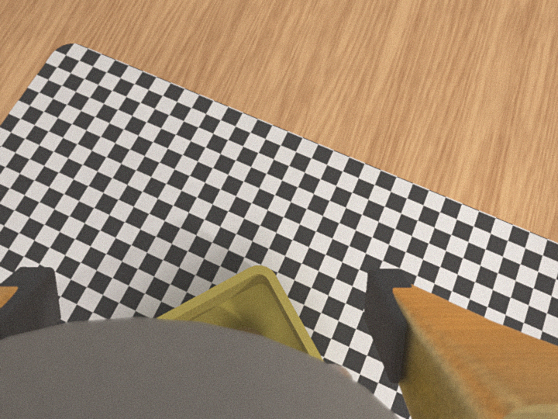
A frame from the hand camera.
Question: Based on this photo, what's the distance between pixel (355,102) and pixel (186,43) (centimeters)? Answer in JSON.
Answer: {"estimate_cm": 11.6}

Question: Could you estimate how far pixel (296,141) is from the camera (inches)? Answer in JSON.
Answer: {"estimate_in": 10.8}

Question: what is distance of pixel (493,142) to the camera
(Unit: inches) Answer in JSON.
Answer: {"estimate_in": 10.9}

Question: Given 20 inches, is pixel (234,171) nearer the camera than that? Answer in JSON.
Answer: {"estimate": true}

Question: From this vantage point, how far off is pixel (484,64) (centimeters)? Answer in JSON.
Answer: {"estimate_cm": 29.3}

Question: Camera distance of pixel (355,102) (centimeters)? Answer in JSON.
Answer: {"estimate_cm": 28.4}

